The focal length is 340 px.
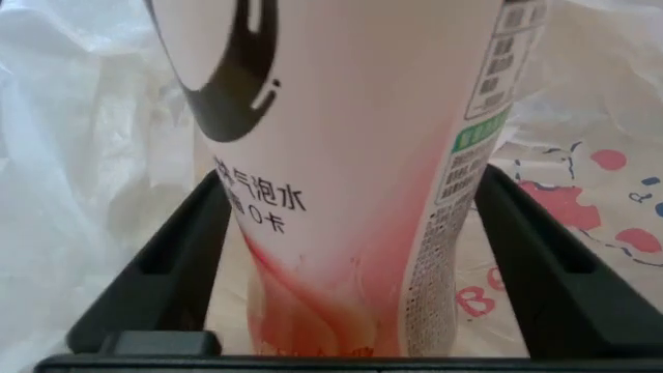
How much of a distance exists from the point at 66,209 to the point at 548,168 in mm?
323

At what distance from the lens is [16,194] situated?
0.249m

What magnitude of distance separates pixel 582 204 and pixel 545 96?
69 mm

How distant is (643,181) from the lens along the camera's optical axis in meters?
0.194

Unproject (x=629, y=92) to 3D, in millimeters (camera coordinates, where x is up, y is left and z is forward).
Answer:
(48, -153, 175)

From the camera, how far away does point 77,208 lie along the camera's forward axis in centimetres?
23.3

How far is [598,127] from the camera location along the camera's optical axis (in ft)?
0.653

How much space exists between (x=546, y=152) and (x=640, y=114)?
0.166ft

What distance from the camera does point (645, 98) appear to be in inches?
6.74

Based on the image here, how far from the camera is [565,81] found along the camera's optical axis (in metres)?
0.195

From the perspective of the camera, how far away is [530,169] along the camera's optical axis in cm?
22.0

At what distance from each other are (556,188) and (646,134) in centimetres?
5.0

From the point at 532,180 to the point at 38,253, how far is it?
0.305m

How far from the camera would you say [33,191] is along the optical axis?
250 mm

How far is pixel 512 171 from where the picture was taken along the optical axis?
0.729ft

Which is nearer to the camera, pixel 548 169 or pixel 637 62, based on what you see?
pixel 637 62

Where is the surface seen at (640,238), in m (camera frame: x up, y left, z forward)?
(-0.029, -0.170, 0.188)

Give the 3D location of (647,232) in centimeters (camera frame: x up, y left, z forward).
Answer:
(-2.6, -17.5, 18.8)

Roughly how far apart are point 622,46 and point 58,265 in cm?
31.7
